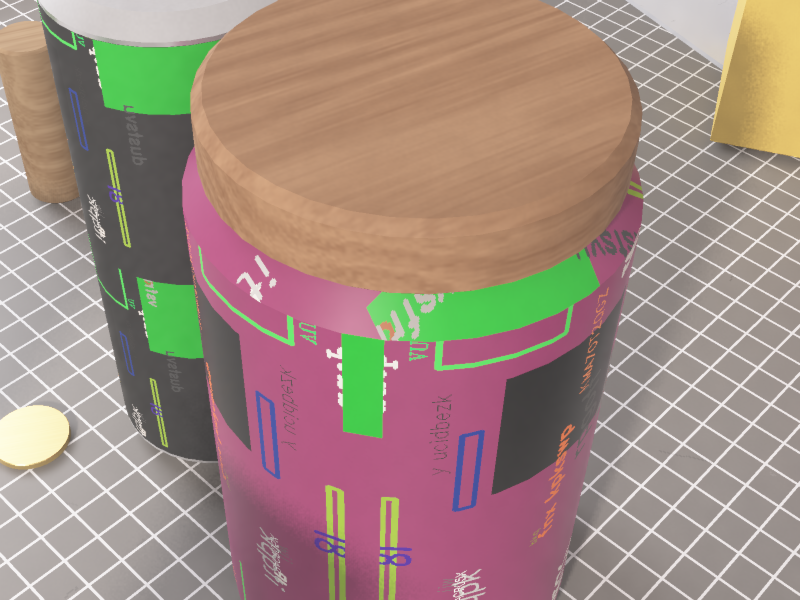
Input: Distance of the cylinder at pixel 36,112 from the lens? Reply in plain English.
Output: Depth: 13.9 inches.
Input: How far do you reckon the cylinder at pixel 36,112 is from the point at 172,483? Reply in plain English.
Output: Approximately 5.1 inches.
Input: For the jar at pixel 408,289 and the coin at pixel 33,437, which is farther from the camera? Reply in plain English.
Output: The coin, it's more distant.
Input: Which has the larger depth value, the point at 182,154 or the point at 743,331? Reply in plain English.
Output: The point at 743,331 is the more distant one.
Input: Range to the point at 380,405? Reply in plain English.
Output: Depth: 7.3 inches.
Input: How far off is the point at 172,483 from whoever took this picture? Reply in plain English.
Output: Its depth is about 11.8 inches.
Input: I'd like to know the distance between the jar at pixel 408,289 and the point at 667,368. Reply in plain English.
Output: It comes to 7.1 inches.
